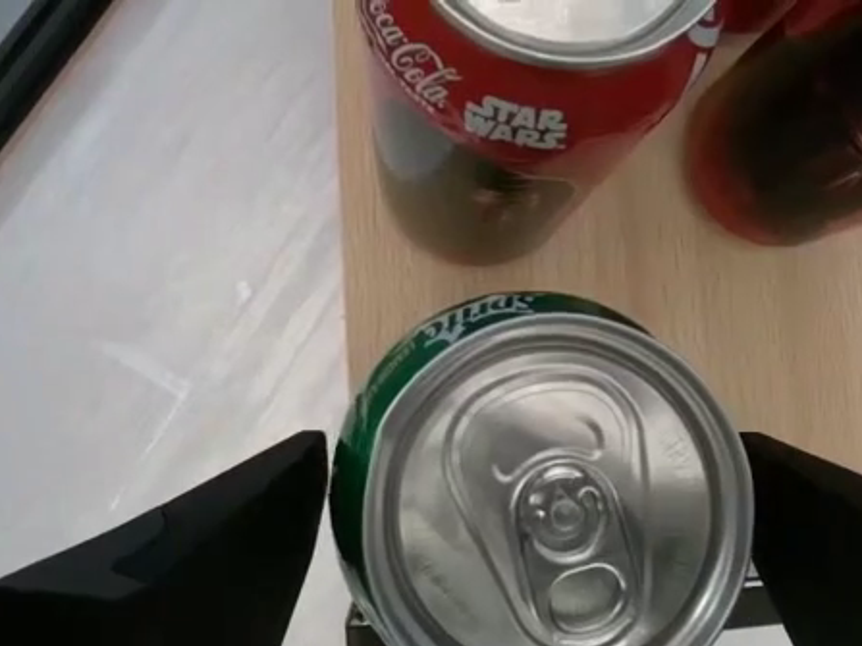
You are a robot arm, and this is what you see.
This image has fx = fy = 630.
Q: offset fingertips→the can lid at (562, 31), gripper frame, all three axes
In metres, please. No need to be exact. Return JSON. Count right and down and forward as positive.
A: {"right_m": 0.01, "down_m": -0.07, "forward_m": 0.00}
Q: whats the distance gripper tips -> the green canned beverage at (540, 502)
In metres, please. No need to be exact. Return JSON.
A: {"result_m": 0.03}
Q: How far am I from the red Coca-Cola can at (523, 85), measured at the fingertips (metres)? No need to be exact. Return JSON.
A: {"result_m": 0.06}
